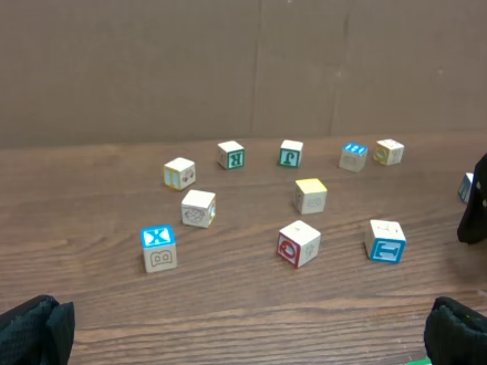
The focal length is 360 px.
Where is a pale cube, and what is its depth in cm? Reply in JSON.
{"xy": [198, 200], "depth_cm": 39.5}
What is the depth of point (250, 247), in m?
0.376
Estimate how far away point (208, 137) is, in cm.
63.2
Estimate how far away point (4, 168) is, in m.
0.521
